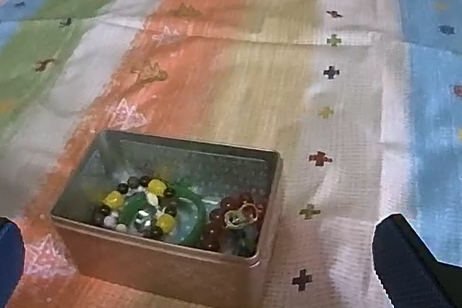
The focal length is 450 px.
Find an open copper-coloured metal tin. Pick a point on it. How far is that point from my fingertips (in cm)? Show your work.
Where the fingertips would meet: at (209, 226), depth ~ 12.9 cm
Open copper-coloured metal tin: at (164, 269), depth ~ 26.8 cm
Forward = object depth - fingertip depth = 26.8 - 12.9 = 13.9 cm
Right of the fingertips ~ -2.7 cm
Down from the fingertips ~ 6.8 cm
Total distance = sqrt(forward**2 + right**2 + down**2) = sqrt(13.9**2 + (-2.7)**2 + 6.8**2) = 15.7 cm
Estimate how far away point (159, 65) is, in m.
0.49
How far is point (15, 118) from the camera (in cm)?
44.6
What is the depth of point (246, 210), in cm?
33.0
